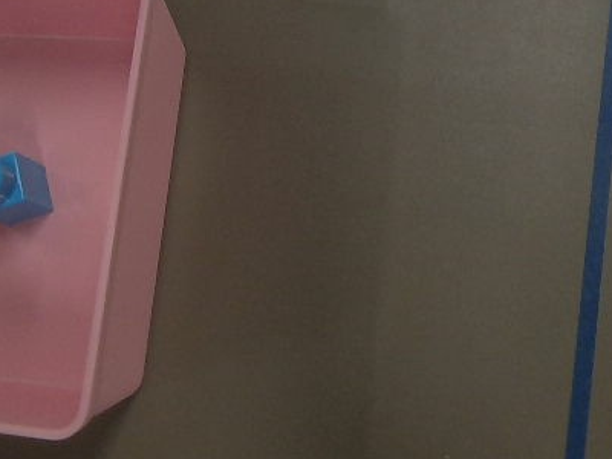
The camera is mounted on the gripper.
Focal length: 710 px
### What's the camera's distance to the spot at pixel x=188, y=458?
16.3 inches.

### What's the camera's distance to the spot at pixel x=401, y=182?
16.7 inches.

### What's the camera's distance to the spot at pixel x=110, y=40?
17.8 inches.

### What's the camera's distance to the spot at pixel x=55, y=100?
17.7 inches.

### What's the camera's distance to the spot at pixel x=565, y=48?
16.8 inches.

### What's the camera's distance to the spot at pixel x=609, y=138?
16.4 inches.

### What distance is the spot at pixel x=234, y=346 from the camera at?
16.5 inches.

